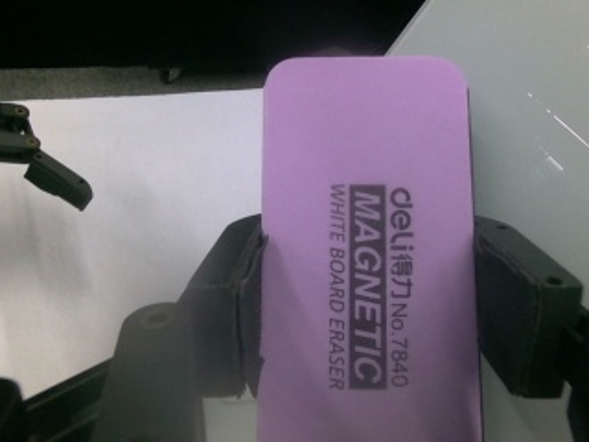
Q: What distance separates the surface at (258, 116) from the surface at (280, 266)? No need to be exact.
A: 39 centimetres
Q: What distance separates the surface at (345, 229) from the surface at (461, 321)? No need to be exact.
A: 3 centimetres
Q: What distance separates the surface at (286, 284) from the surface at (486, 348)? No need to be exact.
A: 5 centimetres
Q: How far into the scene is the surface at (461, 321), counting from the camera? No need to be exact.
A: 8 centimetres
